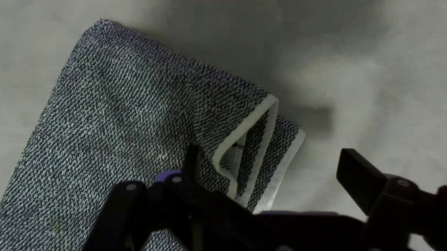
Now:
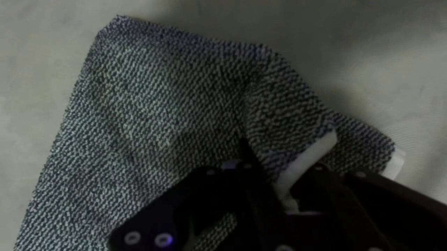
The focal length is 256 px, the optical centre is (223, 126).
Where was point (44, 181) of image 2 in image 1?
[32, 144]
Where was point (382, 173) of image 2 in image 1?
[287, 148]
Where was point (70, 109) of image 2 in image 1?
[56, 88]
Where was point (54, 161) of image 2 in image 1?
[41, 129]
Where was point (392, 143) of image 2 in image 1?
[297, 128]
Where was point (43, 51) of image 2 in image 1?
[33, 41]
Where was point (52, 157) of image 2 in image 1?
[39, 125]
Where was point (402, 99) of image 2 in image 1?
[312, 100]
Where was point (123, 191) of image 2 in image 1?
[96, 154]
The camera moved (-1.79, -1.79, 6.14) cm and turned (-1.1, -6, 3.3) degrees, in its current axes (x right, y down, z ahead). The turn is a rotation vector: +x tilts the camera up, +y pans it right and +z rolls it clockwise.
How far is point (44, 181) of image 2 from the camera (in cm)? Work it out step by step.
Same point in image 1: (32, 144)
Lens distortion: small
Without the rotation = (32, 144) rotated by (1.1, 6, -3.3) degrees = (72, 147)
Parallax in y = 147 − 181 = -34 px
Pixels from centre = 147 − 126 = 21 px
Depth = (focal length × move down − pixels from centre × move ahead) ÷ parallax = (256 × (-1.79) − 21 × 6.14) ÷ (-34) = (-458.24 − 128.94) ÷ (-34) = -587.18 ÷ (-34) = 17.3 cm
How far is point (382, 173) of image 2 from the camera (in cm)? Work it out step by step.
Same point in image 1: (287, 148)
Lens distortion: small
Without the rotation = (287, 148) rotated by (1.1, 6, -3.3) degrees = (317, 139)
Parallax in x = 317 − 382 = -65 px
Pixels from centre = 317 − 223 = 94 px
Depth = (focal length × move right − pixels from centre × move ahead) ÷ parallax = (256 × (-1.79) − 94 × 6.14) ÷ (-65) = (-458.24 − 577.16) ÷ (-65) = -1035.4 ÷ (-65) = 15.9 cm
